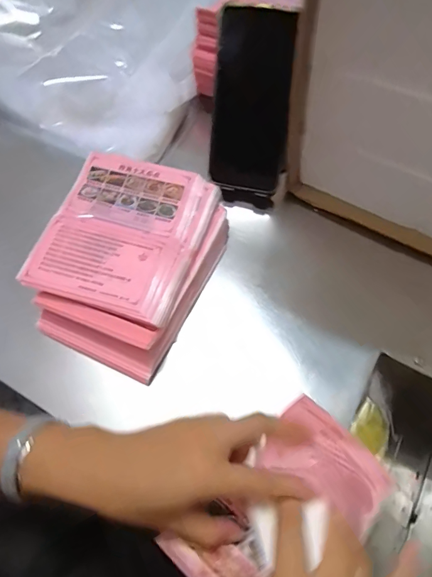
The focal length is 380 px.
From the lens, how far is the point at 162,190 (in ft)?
1.284

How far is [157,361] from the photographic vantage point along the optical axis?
338mm

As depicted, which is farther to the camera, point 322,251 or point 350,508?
point 322,251

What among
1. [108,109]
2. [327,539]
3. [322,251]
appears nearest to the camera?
[327,539]

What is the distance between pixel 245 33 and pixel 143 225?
196 millimetres

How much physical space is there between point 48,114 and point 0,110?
0.066 m

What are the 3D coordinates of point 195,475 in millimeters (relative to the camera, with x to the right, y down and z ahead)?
(-13, 121, 249)

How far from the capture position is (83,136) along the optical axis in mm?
487

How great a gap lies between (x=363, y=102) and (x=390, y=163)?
6.8 centimetres

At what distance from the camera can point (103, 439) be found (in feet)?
0.896

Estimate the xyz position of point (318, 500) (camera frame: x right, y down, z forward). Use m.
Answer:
(0.071, 0.148, 0.268)

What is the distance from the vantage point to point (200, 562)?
268mm

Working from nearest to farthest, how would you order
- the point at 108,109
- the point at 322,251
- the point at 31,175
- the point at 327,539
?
the point at 327,539, the point at 322,251, the point at 108,109, the point at 31,175

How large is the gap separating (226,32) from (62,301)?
282mm

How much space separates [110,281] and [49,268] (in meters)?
0.062

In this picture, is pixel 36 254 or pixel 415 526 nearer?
pixel 36 254

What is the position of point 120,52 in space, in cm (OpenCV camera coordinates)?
(-13.2, -32.6, 53.1)

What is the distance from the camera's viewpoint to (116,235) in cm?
36.5

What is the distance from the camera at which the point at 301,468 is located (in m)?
0.278

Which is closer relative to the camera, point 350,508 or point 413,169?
point 350,508

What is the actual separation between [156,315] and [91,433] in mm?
102

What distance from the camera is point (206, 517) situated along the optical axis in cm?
26.8

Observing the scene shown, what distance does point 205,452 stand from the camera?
26.0 centimetres
